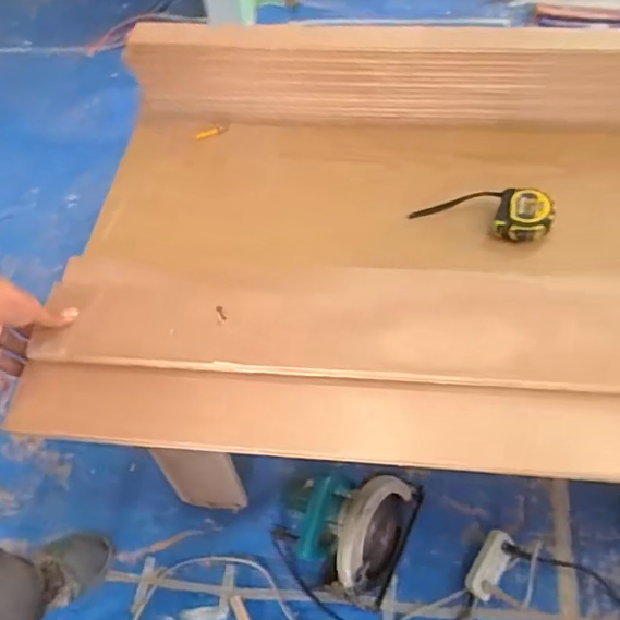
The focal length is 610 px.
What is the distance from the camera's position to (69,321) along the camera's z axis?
0.698 meters

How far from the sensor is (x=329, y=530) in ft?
3.547

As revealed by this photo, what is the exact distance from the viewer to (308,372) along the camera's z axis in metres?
0.657

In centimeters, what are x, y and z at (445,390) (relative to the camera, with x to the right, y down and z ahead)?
(14.2, 8.5, 63.9)

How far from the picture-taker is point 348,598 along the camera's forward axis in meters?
1.089

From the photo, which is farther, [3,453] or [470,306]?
[3,453]

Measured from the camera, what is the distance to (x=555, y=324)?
2.176 feet

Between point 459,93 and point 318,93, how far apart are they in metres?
0.205

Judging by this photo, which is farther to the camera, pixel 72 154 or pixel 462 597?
pixel 72 154

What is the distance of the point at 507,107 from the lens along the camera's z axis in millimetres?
887

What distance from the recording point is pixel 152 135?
91.1 centimetres

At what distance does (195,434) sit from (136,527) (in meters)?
0.684

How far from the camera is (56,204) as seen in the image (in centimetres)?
182.8

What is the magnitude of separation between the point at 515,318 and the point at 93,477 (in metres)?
0.960

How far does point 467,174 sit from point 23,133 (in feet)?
5.713

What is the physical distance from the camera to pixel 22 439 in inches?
53.38

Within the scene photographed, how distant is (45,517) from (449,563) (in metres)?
0.811

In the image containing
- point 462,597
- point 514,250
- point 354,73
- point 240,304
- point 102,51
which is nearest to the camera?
point 240,304

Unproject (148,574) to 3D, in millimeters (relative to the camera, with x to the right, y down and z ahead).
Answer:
(-309, 508, 1164)

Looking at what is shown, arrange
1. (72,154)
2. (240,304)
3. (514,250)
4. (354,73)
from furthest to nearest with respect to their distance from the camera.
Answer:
1. (72,154)
2. (354,73)
3. (514,250)
4. (240,304)

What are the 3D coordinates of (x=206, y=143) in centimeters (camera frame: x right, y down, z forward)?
(-15.9, -25.6, 93.2)

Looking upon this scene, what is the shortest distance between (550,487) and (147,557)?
0.790m
